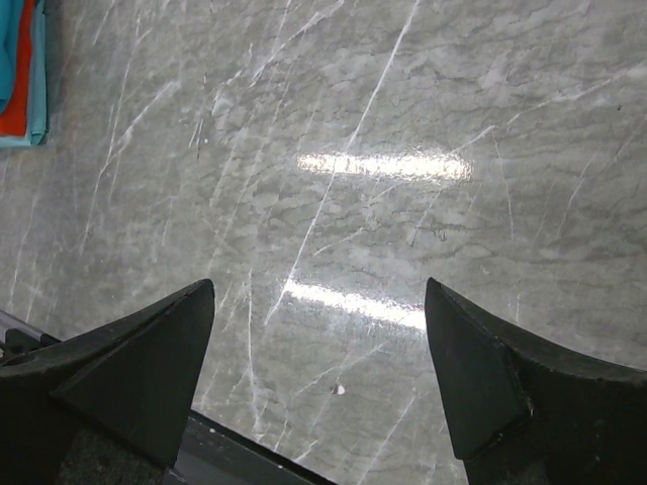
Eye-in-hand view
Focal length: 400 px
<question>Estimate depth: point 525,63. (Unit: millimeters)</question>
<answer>About 227 mm</answer>
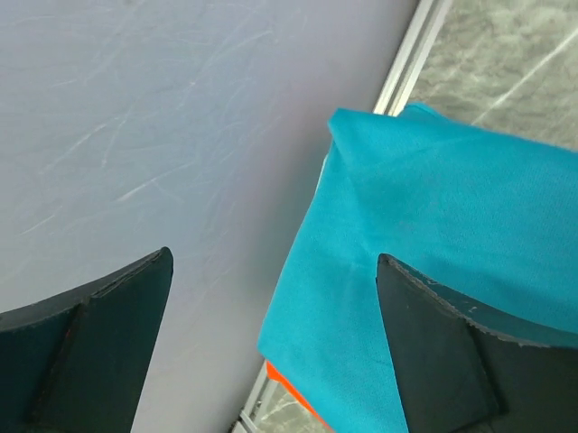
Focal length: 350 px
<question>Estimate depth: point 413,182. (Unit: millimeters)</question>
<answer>About 210 mm</answer>
